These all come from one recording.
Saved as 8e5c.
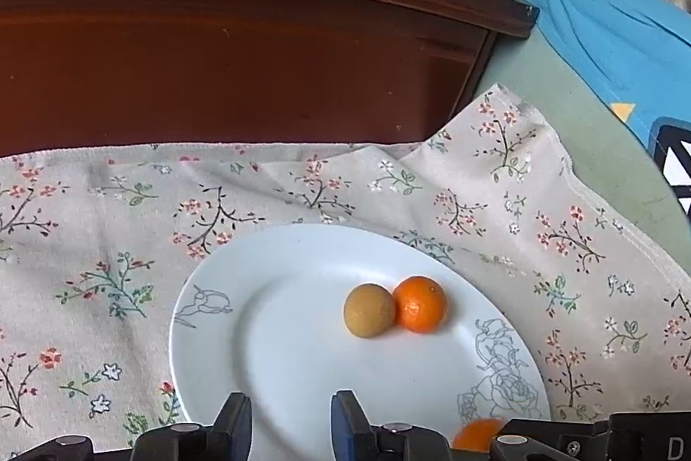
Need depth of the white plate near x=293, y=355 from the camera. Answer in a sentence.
The white plate near x=293, y=355 appears at a camera distance of 25.6cm.

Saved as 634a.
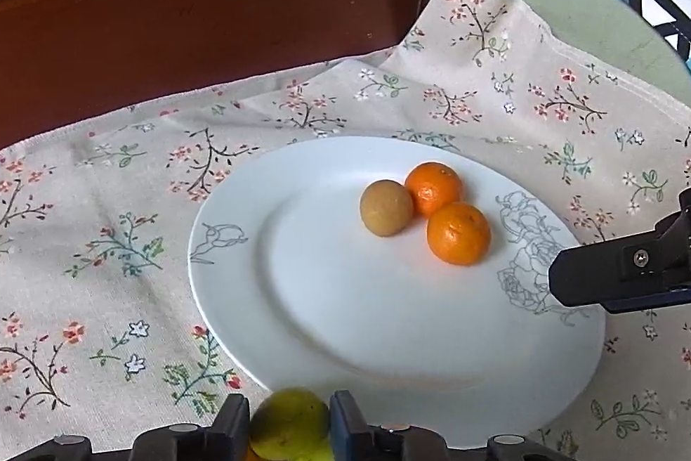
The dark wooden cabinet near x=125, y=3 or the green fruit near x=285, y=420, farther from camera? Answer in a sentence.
In terms of distance to the camera, between the dark wooden cabinet near x=125, y=3 and the green fruit near x=285, y=420 the larger belongs to the dark wooden cabinet.

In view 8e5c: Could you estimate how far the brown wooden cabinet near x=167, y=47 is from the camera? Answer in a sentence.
In camera coordinates, the brown wooden cabinet near x=167, y=47 has a depth of 29.0cm.

